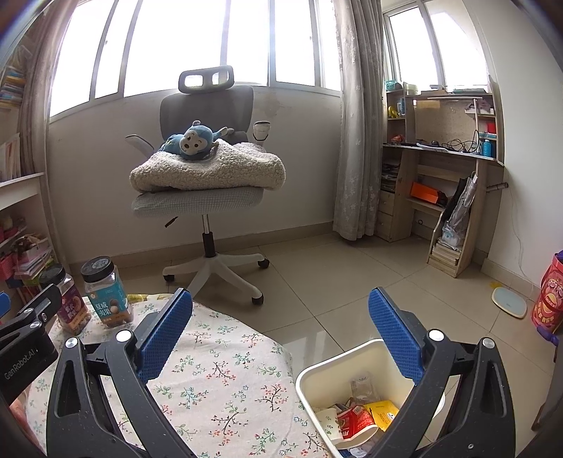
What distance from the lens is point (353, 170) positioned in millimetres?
1281

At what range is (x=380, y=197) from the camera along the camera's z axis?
147.0 centimetres

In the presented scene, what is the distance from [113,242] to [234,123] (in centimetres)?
104.6

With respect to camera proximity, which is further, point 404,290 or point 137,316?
point 404,290

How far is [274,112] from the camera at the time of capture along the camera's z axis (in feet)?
4.130

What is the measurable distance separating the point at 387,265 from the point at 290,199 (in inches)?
30.46

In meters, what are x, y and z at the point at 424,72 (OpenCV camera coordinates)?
(1.213, -1.338, 1.155)

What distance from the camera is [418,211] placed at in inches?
60.55

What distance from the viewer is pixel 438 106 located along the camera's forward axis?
1.138 metres

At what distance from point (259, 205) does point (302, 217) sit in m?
0.338

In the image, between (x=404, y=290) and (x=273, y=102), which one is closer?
(x=404, y=290)

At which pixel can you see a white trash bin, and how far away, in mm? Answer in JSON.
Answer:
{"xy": [317, 384], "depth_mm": 341}

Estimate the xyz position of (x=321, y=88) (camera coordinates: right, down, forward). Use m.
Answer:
(0.289, -1.024, 1.313)

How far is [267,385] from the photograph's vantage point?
303 mm

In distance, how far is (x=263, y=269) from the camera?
118.6 cm

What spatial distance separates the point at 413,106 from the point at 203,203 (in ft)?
5.925

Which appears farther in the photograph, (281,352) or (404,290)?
(404,290)

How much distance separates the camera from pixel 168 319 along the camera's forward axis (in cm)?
8.2

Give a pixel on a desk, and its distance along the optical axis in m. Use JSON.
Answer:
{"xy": [443, 183], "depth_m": 1.223}
